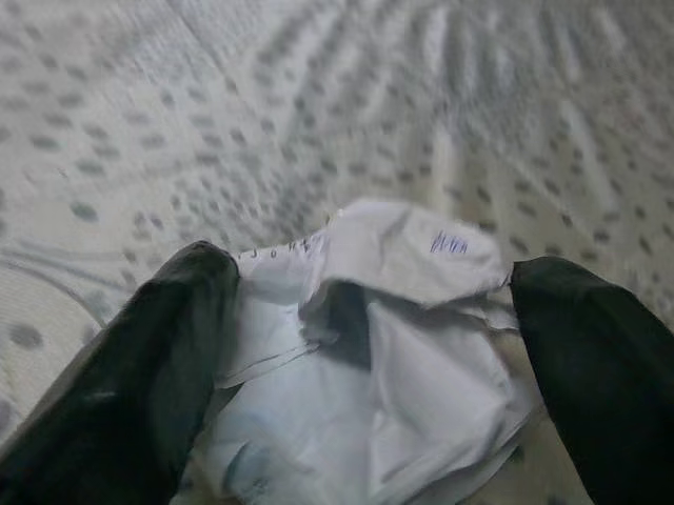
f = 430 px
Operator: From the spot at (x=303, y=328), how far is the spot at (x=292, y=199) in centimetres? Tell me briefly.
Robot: Roughly 5.8 cm.
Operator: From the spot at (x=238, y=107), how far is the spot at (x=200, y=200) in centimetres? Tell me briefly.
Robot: Roughly 5.2 cm.
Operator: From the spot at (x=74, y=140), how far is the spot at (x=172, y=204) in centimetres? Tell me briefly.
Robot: Roughly 4.2 cm.
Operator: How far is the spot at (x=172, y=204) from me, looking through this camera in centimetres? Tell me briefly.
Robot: Roughly 13.4 cm.
